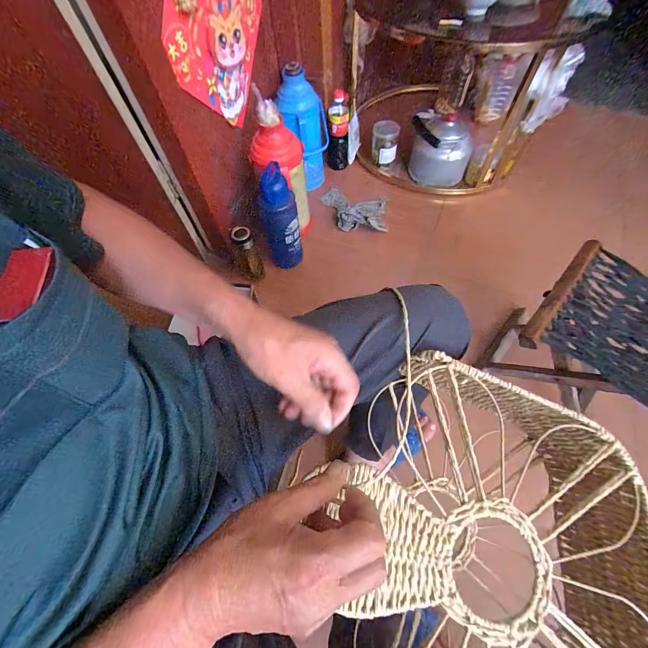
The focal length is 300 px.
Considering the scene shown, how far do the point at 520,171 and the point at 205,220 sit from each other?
1049 mm

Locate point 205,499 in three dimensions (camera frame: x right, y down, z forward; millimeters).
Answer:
(-119, 176, 303)

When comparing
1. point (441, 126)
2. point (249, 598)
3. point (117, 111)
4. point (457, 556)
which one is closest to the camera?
point (249, 598)

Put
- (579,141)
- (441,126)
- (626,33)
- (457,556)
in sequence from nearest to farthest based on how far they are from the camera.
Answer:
(457,556), (626,33), (579,141), (441,126)

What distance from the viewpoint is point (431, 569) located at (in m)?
0.262

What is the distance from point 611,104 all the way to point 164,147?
3.934 feet

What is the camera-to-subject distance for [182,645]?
19.9 cm

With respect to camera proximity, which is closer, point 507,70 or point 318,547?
point 318,547

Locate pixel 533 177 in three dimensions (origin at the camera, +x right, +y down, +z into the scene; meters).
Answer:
(0.706, -0.493, 1.017)

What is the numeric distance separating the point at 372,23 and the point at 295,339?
107.2cm

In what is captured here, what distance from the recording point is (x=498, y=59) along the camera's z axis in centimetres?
113.0

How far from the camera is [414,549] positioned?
0.267 m

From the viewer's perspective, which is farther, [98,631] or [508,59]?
[508,59]

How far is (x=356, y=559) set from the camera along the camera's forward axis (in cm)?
20.5

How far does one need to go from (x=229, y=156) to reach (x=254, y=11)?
0.399 meters

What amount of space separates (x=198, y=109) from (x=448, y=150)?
0.782m

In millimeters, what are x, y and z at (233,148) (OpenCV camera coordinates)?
(-248, -477, 821)

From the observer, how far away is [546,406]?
0.321m

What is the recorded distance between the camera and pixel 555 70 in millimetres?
776

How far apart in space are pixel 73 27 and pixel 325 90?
76.3 cm

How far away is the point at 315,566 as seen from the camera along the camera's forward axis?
196 millimetres

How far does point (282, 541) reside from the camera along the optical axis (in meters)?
0.209

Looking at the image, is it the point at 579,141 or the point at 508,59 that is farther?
the point at 508,59
